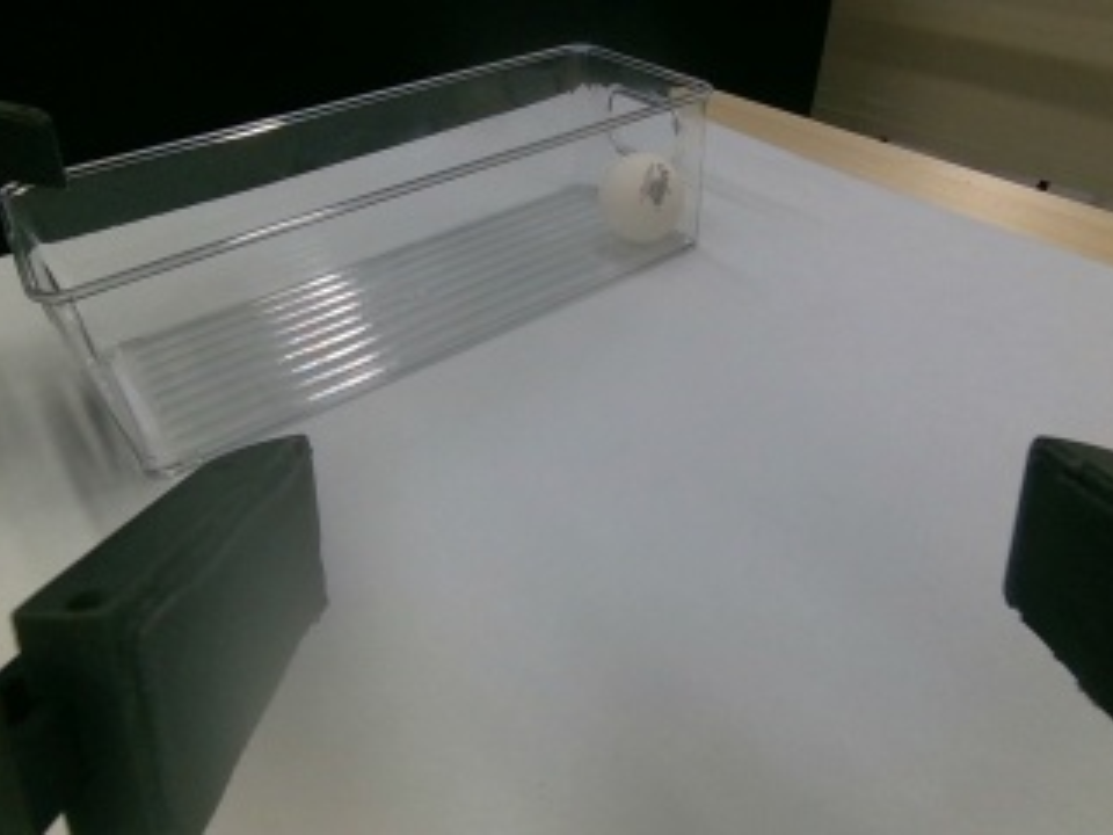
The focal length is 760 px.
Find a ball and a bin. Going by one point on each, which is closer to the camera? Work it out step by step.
Ball: pixel (641, 196), depth ≈ 32.0 cm
Bin: pixel (290, 262), depth ≈ 24.0 cm
Comparison: 24.0 < 32.0
Answer: bin
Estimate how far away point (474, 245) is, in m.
0.280
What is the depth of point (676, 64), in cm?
113.0
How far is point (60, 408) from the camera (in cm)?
28.8
